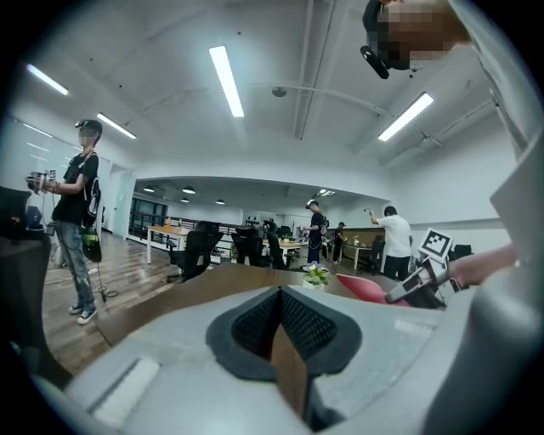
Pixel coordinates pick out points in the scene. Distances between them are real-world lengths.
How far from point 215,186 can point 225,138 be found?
80.07 inches

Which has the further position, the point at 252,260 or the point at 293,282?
the point at 252,260

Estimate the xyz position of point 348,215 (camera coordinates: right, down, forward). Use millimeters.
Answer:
(3094, -247, 4981)

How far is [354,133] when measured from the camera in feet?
7.633

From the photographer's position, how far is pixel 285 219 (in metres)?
4.699

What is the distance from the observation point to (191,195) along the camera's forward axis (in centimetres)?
439.6

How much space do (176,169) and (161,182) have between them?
213.9 cm

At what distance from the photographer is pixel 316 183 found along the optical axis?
2.832 meters

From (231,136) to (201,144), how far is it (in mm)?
894

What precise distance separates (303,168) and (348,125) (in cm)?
141.5

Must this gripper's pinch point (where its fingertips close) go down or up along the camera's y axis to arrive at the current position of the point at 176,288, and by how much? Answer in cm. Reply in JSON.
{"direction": "down", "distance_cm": 20.8}

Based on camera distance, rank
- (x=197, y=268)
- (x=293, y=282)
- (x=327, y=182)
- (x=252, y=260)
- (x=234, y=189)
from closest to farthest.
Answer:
(x=293, y=282) → (x=197, y=268) → (x=252, y=260) → (x=327, y=182) → (x=234, y=189)

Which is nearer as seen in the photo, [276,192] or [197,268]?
[197,268]

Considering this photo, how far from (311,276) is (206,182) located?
5.087 metres

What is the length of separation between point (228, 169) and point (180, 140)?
1.963 meters

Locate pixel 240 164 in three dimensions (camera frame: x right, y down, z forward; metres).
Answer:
(-0.846, -1.378, 2.877)

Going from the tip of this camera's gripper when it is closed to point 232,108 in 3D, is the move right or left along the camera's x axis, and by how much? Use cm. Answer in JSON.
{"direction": "left", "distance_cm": 68.1}

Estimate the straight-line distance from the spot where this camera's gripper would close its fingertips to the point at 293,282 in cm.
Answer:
60.7

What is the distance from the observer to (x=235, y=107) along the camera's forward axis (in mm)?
1526

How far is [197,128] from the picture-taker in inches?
108.96

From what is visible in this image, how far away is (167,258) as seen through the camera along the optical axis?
2.344 metres

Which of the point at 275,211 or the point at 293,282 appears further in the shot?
the point at 275,211

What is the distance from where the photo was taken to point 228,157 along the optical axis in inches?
113.37

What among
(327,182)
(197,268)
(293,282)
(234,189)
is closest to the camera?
(293,282)

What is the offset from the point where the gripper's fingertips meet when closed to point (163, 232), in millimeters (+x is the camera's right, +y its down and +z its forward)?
(-1951, 141, 1675)

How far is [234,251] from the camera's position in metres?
2.044

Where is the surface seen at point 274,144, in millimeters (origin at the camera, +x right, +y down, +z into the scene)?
(-45, -1906, 2859)
